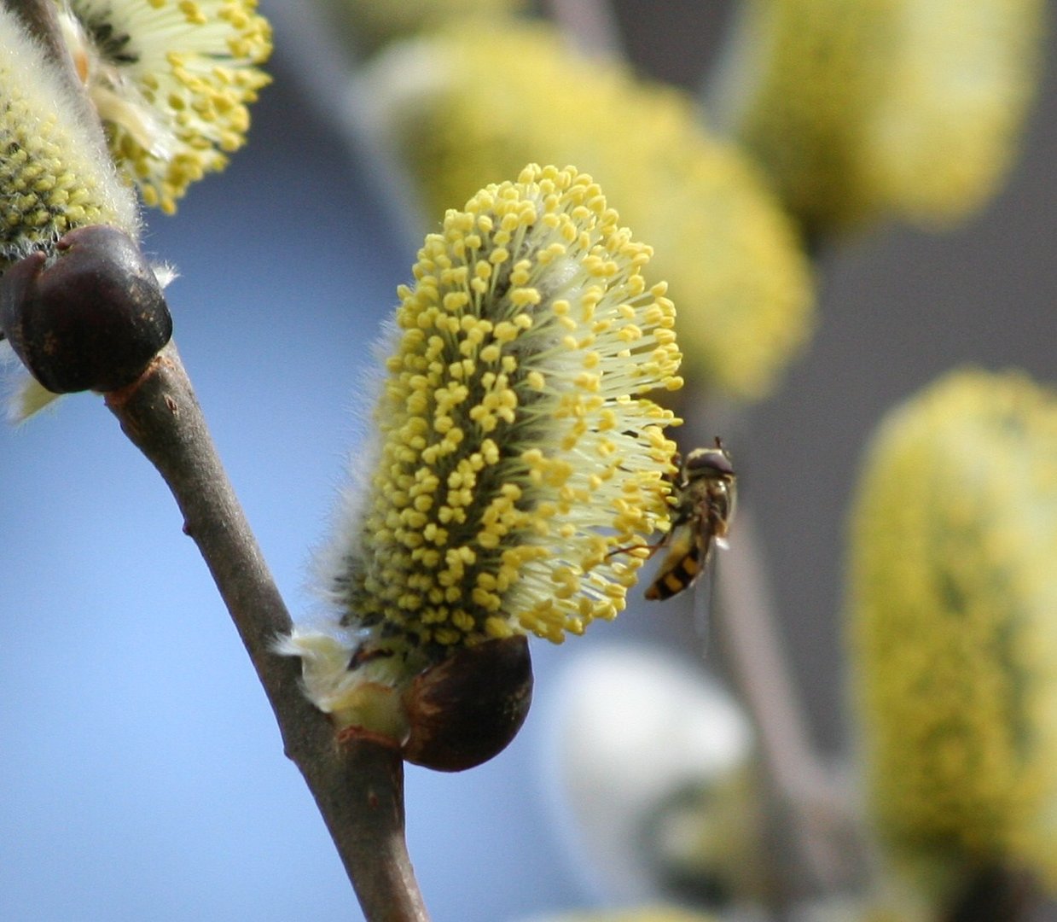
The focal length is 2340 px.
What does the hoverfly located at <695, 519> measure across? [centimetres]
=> 0.4 centimetres
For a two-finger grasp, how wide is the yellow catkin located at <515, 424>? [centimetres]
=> 1.6 centimetres
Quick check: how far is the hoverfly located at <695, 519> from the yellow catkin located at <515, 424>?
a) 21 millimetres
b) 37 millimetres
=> a) 21 millimetres
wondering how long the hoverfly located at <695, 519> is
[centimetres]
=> 1.0 centimetres
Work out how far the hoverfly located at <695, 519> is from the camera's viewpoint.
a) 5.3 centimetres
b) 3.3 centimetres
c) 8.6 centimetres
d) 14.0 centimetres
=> d) 14.0 centimetres
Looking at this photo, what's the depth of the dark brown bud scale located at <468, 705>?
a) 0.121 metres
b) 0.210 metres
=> a) 0.121 metres
